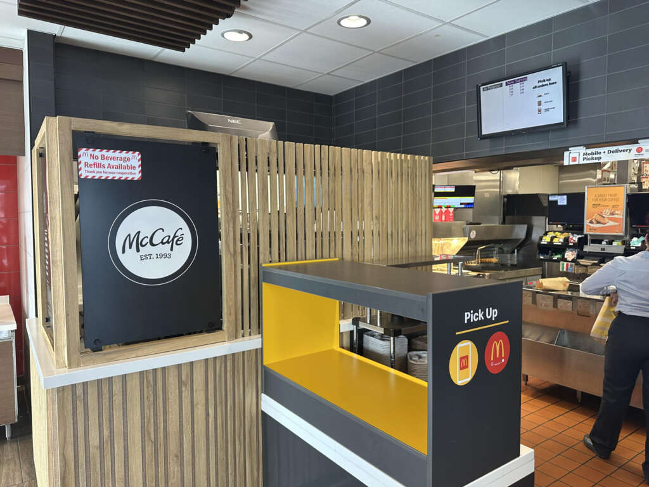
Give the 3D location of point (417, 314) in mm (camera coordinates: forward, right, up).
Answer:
(1369, 281, -215)

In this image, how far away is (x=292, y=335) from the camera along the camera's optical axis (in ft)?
7.77

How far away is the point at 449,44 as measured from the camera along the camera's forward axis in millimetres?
4191

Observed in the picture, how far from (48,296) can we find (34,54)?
2.49 meters

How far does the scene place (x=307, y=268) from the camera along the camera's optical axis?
6.81 ft

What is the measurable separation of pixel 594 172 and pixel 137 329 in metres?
6.54

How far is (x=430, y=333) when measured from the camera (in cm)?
132

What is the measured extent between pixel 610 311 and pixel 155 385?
10.3 ft

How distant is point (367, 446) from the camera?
1.66 meters

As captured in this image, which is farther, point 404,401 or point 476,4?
point 476,4

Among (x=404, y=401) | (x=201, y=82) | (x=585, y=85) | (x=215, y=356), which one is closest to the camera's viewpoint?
(x=404, y=401)

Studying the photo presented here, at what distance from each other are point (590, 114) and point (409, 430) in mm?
2995

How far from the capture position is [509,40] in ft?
12.8

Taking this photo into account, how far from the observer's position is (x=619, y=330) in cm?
302

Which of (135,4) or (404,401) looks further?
(135,4)

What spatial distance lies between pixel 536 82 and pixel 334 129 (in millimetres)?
2755

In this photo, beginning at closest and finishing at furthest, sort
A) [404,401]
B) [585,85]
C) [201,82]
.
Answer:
[404,401]
[585,85]
[201,82]

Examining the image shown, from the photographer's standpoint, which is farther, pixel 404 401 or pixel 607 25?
pixel 607 25

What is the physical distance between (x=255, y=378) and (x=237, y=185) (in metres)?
0.98

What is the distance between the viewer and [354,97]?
557 cm

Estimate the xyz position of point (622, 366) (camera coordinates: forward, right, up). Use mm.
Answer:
(3014, 1972, -817)

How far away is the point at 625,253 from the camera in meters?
4.53

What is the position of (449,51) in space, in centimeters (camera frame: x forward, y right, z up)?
(436, 120, 184)
